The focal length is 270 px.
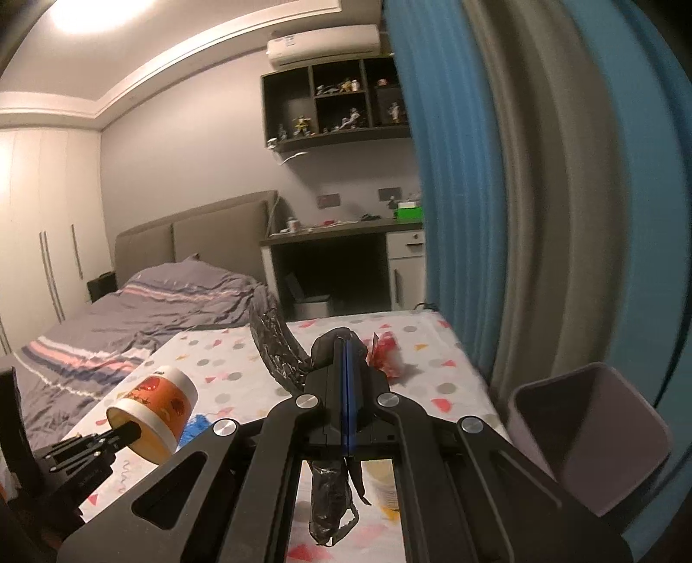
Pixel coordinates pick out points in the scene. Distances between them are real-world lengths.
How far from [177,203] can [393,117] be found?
1.86 meters

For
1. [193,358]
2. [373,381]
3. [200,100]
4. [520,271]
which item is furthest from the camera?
[200,100]

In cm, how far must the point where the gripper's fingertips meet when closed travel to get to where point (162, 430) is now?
15.5

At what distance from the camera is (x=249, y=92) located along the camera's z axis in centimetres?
164.6

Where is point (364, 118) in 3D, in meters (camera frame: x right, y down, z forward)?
(0.130, -1.087, 1.530)

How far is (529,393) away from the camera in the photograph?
10.76 inches

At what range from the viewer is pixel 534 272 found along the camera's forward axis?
1.309 feet

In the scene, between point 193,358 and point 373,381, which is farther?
point 193,358

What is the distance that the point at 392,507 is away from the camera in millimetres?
190

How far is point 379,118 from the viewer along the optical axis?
149.9 centimetres

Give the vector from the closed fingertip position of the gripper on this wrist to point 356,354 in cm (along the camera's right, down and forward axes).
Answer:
(0.4, -0.9, -2.7)

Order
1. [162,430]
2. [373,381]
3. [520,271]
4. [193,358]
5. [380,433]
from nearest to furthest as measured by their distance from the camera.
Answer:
[380,433]
[373,381]
[162,430]
[520,271]
[193,358]

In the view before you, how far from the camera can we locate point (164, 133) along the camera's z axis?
174.7 cm

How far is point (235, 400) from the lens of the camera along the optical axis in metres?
0.40

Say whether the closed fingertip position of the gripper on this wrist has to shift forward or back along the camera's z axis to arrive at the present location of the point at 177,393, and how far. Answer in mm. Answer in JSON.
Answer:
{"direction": "forward", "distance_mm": 52}

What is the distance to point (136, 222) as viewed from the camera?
1.97 meters

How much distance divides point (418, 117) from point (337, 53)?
3.097ft

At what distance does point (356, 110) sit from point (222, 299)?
1.47 meters

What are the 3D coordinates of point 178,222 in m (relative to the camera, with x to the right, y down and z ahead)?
(-1.336, -0.487, 1.809)

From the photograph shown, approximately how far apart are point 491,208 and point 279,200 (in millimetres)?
1671

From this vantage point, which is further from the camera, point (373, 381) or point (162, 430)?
point (162, 430)

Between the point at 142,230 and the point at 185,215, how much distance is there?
52.9cm

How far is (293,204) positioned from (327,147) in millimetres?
499

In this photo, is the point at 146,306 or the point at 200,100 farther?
the point at 200,100

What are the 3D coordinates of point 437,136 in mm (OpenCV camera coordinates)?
(354, -561, 871)

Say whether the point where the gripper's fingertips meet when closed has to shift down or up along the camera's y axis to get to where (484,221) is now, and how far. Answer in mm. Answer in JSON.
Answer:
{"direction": "up", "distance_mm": 182}

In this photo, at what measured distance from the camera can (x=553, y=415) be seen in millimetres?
282
